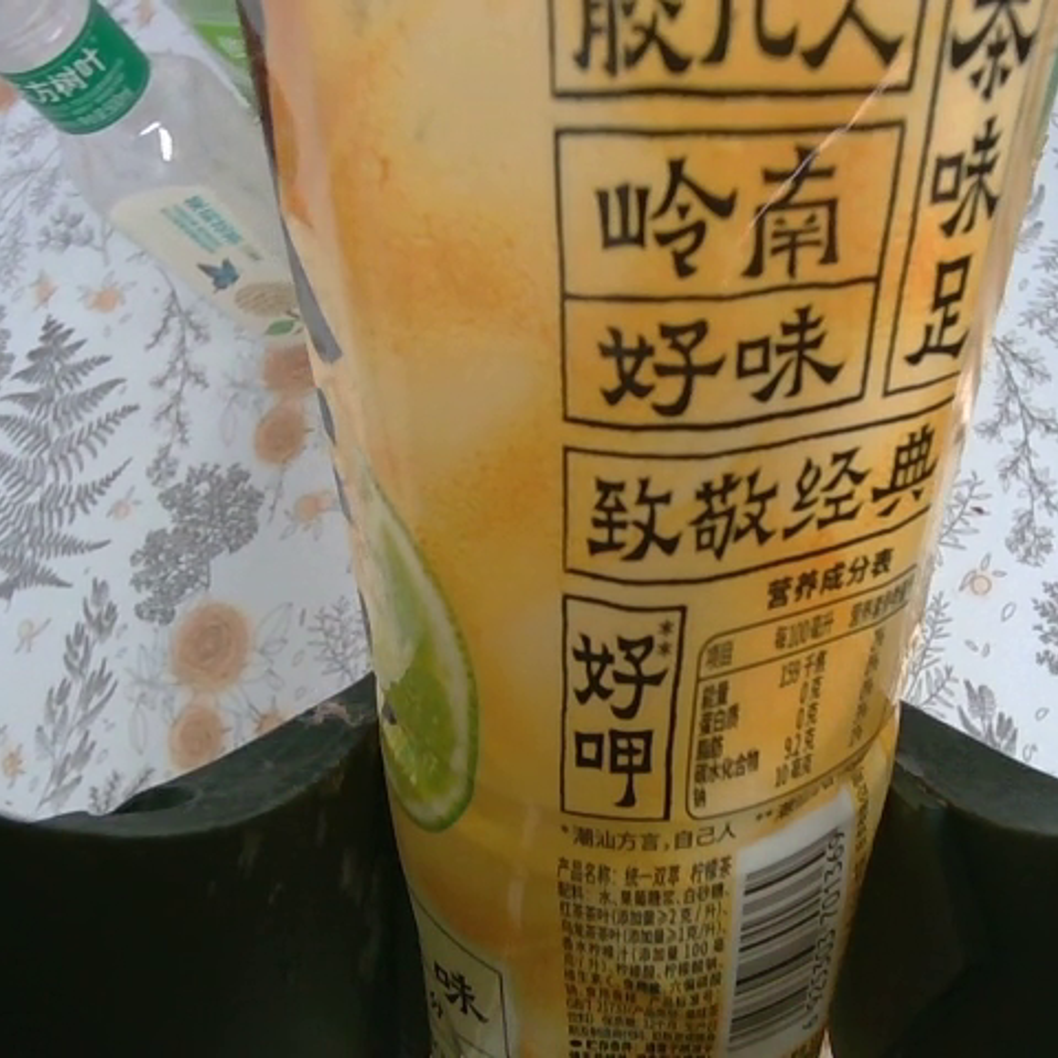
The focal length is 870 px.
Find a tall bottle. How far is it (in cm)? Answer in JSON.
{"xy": [164, 148], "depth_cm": 30.8}
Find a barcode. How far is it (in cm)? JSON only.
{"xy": [794, 893], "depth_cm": 8.1}
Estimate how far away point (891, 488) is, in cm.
6.5
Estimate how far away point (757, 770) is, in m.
0.072
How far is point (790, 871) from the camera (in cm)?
8.0
